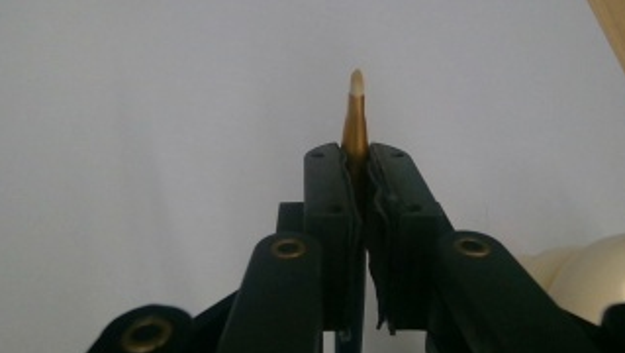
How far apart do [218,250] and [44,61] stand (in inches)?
5.28

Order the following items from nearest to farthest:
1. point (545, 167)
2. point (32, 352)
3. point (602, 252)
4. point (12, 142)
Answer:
point (602, 252)
point (32, 352)
point (12, 142)
point (545, 167)

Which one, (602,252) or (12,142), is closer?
(602,252)

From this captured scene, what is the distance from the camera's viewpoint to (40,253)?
0.193 metres

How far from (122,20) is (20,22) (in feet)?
0.164

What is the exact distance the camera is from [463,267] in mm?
65

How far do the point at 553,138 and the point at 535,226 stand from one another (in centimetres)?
6.8

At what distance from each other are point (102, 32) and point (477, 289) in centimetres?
24.0

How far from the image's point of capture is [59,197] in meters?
0.202

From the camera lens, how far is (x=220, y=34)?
249mm

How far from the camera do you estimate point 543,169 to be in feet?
0.914

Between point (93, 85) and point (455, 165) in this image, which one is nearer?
point (93, 85)

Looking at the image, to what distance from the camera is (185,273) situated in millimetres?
205

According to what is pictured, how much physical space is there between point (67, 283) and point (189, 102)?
10.5 cm

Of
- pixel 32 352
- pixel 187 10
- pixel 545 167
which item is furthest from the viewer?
pixel 545 167

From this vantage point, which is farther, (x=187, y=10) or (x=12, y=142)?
(x=187, y=10)

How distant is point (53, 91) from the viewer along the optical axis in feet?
0.707

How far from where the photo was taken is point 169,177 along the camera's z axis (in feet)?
0.712

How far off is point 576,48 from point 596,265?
9.32 inches

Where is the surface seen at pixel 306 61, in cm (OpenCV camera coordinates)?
(-0.4, -7.0, 25.8)

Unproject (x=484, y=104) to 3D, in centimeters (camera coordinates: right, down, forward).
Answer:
(11.6, -4.8, 28.3)

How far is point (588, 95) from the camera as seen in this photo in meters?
0.310

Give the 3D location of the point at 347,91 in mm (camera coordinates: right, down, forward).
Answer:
(22, -52, 259)
